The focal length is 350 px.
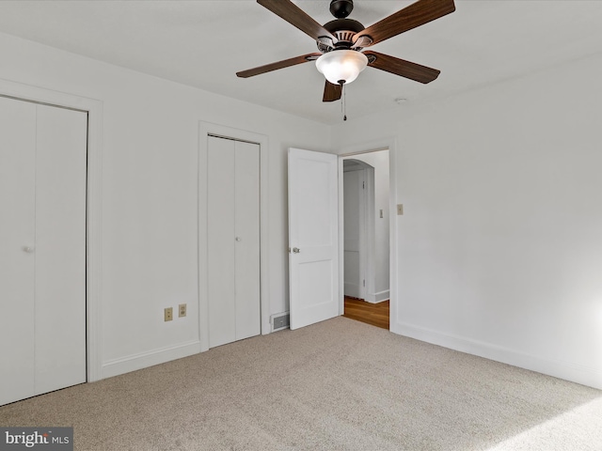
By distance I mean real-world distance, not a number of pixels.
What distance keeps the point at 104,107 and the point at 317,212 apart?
2.35 m

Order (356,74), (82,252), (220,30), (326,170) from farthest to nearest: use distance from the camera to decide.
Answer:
(326,170)
(82,252)
(220,30)
(356,74)

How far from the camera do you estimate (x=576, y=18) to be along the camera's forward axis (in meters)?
2.07

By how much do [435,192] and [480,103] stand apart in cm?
86

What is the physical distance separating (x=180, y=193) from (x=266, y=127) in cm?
123

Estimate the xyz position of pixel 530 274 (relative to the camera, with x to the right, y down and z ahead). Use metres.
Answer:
(1.85, 0.40, 2.85)

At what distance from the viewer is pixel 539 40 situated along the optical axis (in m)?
2.32

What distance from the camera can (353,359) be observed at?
3057 millimetres

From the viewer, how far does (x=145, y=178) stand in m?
2.92

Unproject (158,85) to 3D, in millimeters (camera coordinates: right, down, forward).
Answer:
(-1206, -1182, 2994)

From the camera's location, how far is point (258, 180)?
12.2 ft

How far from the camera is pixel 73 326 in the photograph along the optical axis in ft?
8.54

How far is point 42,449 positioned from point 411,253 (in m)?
3.19

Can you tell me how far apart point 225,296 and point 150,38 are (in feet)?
7.40

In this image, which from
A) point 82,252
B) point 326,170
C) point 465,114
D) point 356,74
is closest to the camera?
point 356,74

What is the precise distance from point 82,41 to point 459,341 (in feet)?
12.6

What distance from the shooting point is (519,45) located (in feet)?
7.82

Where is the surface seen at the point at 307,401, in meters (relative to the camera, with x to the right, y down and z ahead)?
(0.04, 1.17, 2.35)

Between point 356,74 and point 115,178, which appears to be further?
point 115,178

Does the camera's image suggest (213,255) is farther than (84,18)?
Yes

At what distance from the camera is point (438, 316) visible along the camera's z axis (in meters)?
3.42

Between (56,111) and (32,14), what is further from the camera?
(56,111)

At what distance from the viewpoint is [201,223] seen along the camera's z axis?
325 cm
